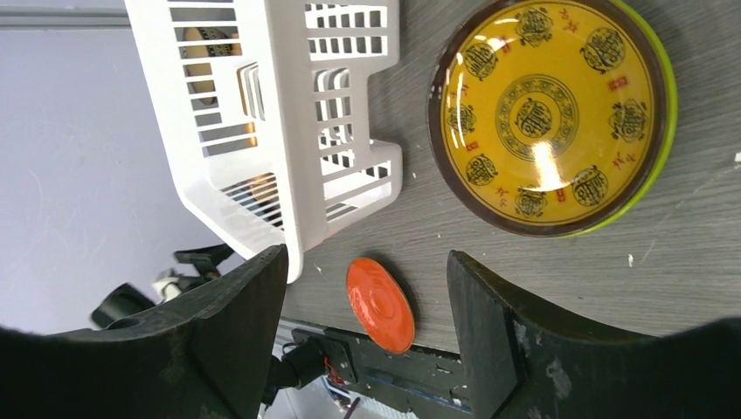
Q: To find the yellow patterned plate at (545, 118) in a copy of this photo rotated 180 degrees, should you look on the right or left?
A: left
B: right
A: A
Q: Between saying the yellow patterned plate at (545, 118) is on the photo's right and saying it is on the photo's left, which is the mistake, the first or the second?
A: the first
B: the second
A: B
